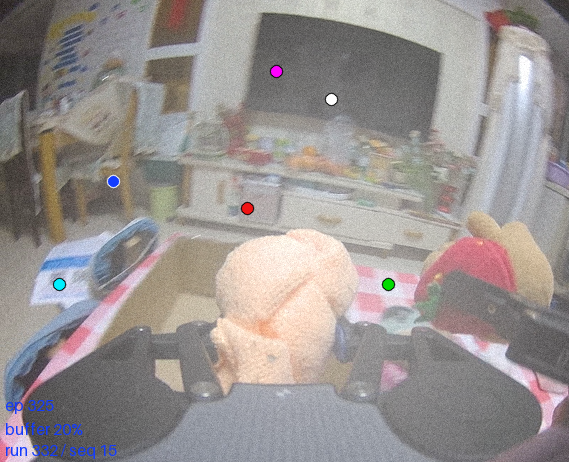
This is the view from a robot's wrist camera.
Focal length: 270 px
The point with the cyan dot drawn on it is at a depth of 1.4 ft.
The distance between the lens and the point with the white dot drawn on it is 4.4 ft.
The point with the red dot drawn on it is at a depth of 4.6 ft.
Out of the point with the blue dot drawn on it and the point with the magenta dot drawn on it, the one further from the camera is the point with the blue dot drawn on it.
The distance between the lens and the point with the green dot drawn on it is 1.5 ft.
